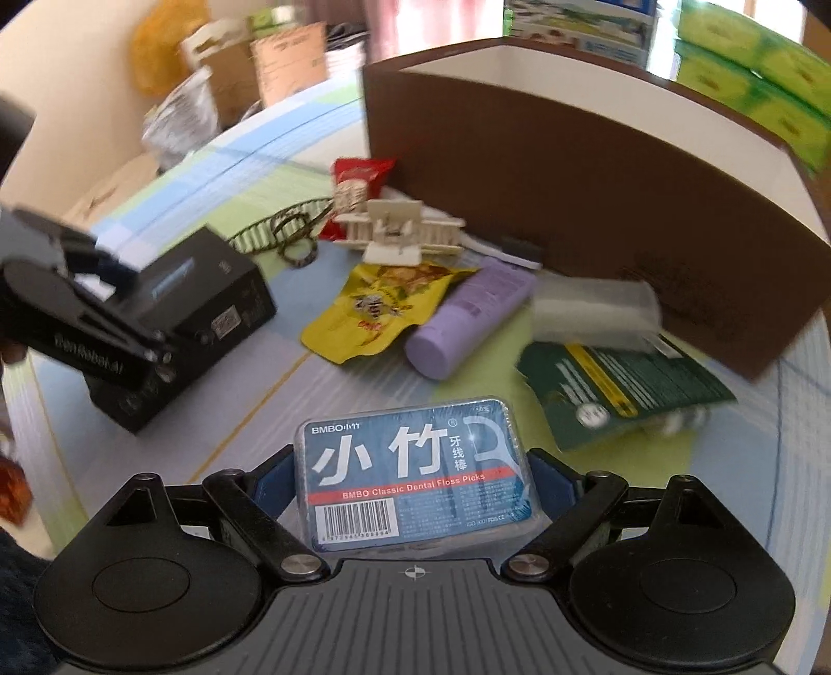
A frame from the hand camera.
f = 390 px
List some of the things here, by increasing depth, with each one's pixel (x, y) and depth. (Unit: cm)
1. translucent plastic container: [443, 478]; 11.5 cm
2. dark green packet: [586, 395]; 16.7 cm
3. brown cardboard box: [609, 168]; 17.3 cm
4. translucent plastic container: [593, 312]; 19.4 cm
5. purple tube: [481, 303]; 20.9 cm
6. yellow snack packet: [375, 303]; 21.7 cm
7. red snack packet: [357, 180]; 26.6 cm
8. white plastic bag: [187, 120]; 88.2 cm
9. brown cardboard box: [234, 86]; 92.7 cm
10. brown cardboard box: [289, 62]; 96.6 cm

